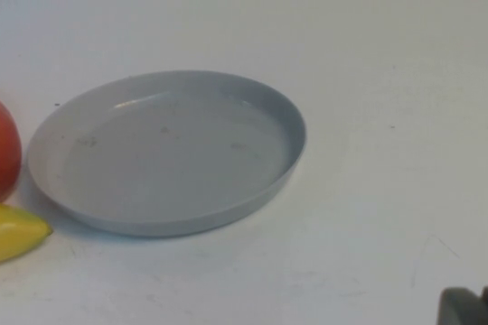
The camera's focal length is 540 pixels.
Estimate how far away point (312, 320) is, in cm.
27.5
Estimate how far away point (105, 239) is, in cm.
31.8
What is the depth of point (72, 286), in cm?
29.2
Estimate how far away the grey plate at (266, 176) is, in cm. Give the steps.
Physical size ≈ 18.1 cm
Edge pixels: (27, 153), (300, 153)
Size in pixels = 300 - 27 = 273 px
Depth = focal length · physical size / size in pixels = 540 · 18.1 / 273 = 35.8 cm
